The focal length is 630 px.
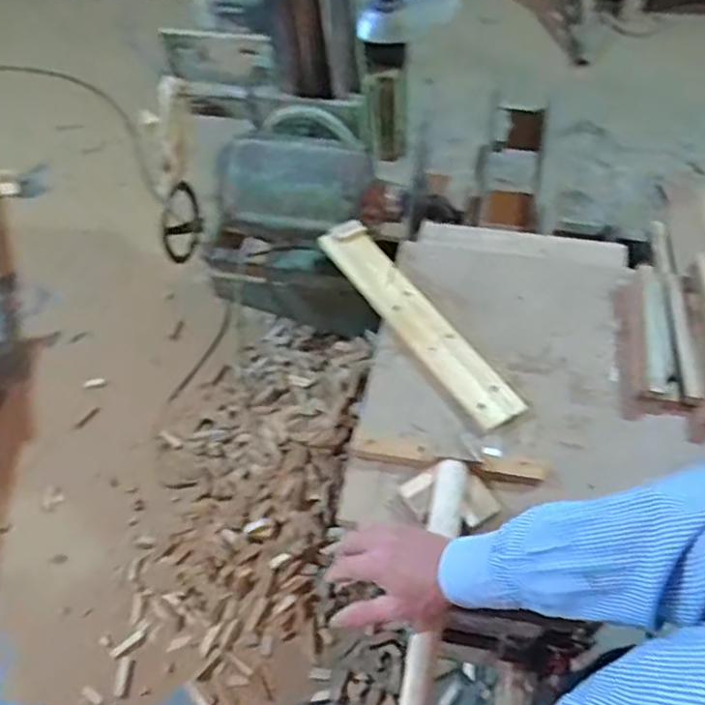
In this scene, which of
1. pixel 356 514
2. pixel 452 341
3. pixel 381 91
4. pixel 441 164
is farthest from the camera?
pixel 441 164

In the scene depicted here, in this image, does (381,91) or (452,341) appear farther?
(381,91)

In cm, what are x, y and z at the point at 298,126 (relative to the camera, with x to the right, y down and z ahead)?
(-10.2, -43.2, 125.1)

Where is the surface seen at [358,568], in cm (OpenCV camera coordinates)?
(0.7, 23.6, 68.1)

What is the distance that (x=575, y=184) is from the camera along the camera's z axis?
2522 millimetres

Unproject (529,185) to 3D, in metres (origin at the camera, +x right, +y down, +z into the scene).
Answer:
(0.710, -0.667, 2.538)

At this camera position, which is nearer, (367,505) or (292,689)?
(367,505)

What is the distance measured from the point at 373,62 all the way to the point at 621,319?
2.648ft

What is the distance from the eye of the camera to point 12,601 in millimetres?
1580

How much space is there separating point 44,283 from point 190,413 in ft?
2.788

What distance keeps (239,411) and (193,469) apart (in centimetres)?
19.9

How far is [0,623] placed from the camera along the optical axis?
1559mm

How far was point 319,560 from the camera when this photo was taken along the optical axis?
1466 millimetres

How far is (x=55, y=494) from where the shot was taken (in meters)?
1.746

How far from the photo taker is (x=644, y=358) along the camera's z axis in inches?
33.62

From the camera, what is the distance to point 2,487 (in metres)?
1.850

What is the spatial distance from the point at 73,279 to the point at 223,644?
1502 millimetres

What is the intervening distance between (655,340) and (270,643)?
110.9 centimetres

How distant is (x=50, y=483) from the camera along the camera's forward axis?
69.88 inches

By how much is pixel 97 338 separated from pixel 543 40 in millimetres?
2071

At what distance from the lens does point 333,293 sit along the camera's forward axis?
5.279ft

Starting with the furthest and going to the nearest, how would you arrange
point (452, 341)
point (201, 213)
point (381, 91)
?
1. point (201, 213)
2. point (381, 91)
3. point (452, 341)
